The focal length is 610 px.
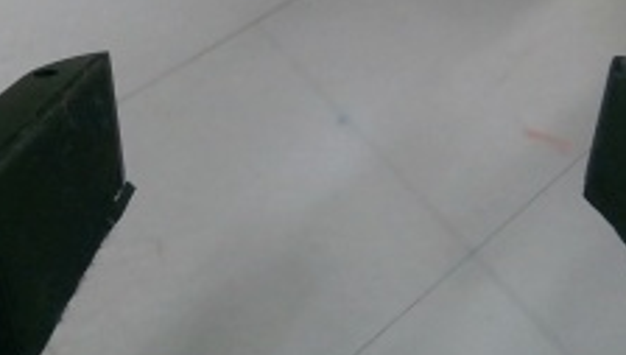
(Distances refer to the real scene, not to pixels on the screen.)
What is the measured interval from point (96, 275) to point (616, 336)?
0.409ft

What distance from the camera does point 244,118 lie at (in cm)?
16.7

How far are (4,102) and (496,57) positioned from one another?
0.142 metres

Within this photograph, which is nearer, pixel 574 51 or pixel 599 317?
pixel 599 317

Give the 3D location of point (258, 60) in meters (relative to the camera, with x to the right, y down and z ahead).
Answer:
(-0.016, -0.034, 0.176)

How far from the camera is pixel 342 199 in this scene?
0.158 m

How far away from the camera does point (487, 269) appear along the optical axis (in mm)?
152

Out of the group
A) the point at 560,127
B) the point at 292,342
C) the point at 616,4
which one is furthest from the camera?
the point at 616,4

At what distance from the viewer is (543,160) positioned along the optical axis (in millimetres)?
166

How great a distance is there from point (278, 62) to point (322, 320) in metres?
0.075

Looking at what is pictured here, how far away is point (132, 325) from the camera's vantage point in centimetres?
14.1

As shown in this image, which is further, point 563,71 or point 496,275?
point 563,71

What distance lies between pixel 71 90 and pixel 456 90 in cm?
11.9

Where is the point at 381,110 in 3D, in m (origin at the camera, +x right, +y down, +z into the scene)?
(0.019, -0.019, 0.170)

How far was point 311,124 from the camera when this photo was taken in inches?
6.59

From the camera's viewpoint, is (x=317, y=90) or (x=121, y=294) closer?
(x=121, y=294)

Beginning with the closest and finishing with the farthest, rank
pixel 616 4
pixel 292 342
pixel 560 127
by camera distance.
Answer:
pixel 292 342, pixel 560 127, pixel 616 4

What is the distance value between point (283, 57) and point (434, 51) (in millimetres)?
45

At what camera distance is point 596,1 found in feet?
0.630

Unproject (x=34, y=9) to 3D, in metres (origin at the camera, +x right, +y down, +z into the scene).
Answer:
(-0.084, -0.051, 0.179)

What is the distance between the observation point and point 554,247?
0.507ft

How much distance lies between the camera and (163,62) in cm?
17.4
